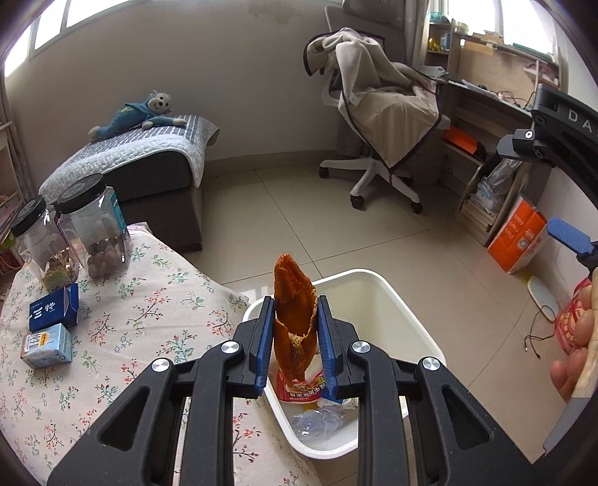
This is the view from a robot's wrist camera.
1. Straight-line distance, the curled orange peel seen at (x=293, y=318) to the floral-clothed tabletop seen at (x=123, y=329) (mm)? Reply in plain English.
distance from the curled orange peel seen at (x=293, y=318) to the floral-clothed tabletop seen at (x=123, y=329) is roughly 283 millimetres
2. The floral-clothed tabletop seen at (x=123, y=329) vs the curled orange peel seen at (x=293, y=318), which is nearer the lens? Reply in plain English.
Between the floral-clothed tabletop seen at (x=123, y=329) and the curled orange peel seen at (x=293, y=318), the one more in the foreground is the curled orange peel.
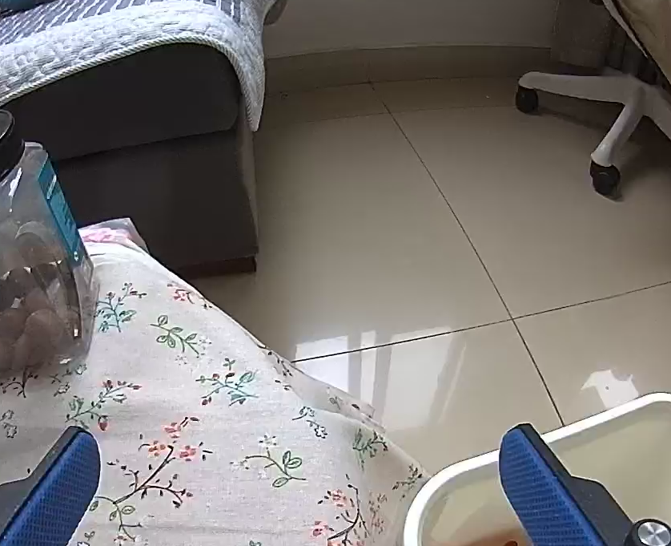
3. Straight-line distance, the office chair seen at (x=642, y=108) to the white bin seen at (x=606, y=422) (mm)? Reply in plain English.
distance from the office chair seen at (x=642, y=108) to the white bin seen at (x=606, y=422) is roughly 920 millimetres
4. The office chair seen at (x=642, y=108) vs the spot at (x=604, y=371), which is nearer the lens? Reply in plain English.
Between the office chair seen at (x=642, y=108) and the spot at (x=604, y=371), the one more in the foreground is the spot at (x=604, y=371).
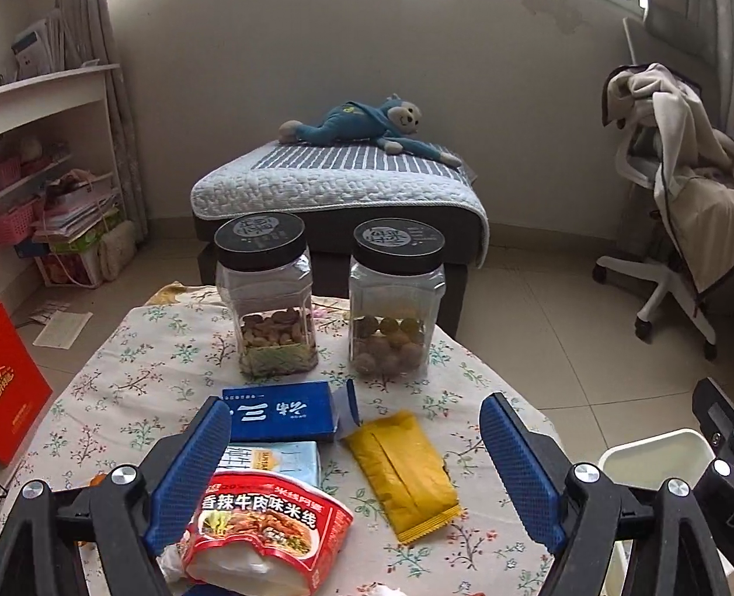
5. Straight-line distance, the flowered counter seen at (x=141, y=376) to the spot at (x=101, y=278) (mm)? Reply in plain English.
distance from the flowered counter seen at (x=141, y=376) to the spot at (x=101, y=278) is roughly 935 millimetres
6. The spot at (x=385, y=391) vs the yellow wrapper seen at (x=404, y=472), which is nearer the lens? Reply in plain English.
Between the spot at (x=385, y=391) and the yellow wrapper seen at (x=404, y=472), the one more in the foreground is the yellow wrapper seen at (x=404, y=472).
